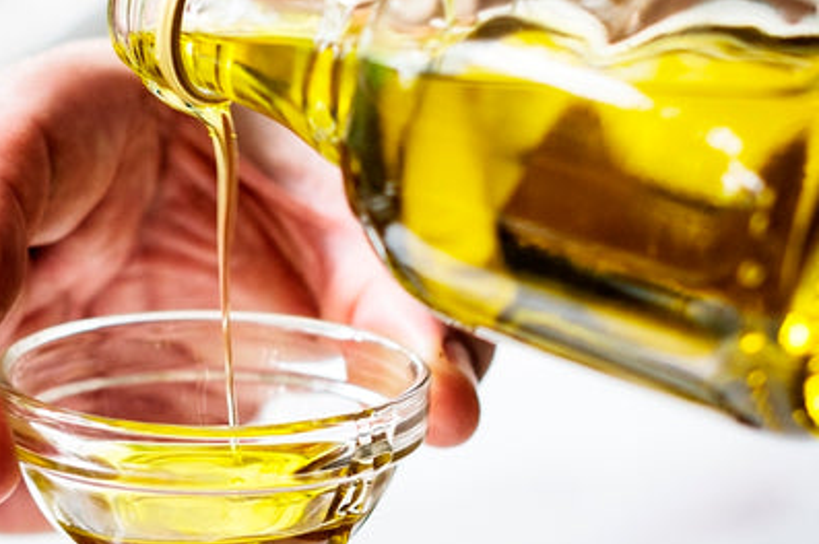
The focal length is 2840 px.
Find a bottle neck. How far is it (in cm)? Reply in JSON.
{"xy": [244, 46], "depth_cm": 49.0}
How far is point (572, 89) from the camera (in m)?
0.454
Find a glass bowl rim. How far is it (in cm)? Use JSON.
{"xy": [211, 433], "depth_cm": 48.1}
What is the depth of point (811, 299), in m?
0.437
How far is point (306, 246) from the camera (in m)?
0.635
